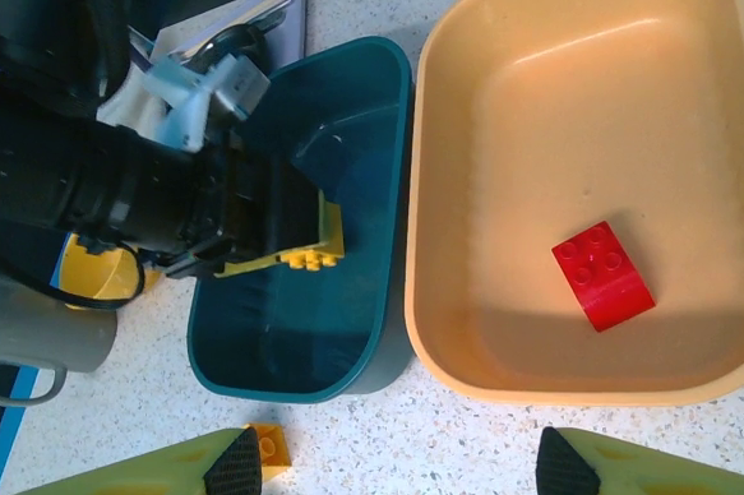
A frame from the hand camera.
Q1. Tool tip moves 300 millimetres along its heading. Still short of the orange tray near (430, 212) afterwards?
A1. No.

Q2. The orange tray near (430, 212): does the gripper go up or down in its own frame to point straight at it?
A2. Down.

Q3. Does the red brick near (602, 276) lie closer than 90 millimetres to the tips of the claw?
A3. No.

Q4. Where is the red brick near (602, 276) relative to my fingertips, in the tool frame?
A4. 105 millimetres to the right, then 43 millimetres down, then 157 millimetres forward.

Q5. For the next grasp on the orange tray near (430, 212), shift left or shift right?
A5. Right.

